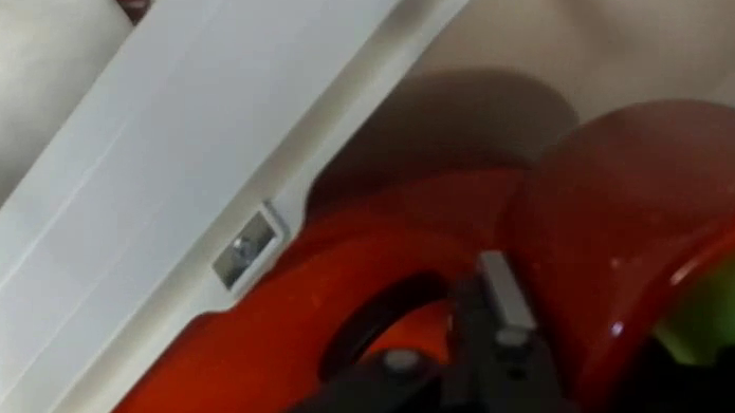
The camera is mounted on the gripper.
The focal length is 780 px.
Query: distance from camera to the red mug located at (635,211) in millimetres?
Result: Estimated at 127 millimeters.
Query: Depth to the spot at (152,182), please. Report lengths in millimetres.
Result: The depth is 186 millimeters.
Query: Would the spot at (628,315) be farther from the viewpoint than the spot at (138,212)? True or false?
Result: false
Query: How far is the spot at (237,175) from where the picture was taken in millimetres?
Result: Around 173 millimeters.
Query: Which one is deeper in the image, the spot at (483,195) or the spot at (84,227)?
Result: The spot at (483,195) is the farther one.
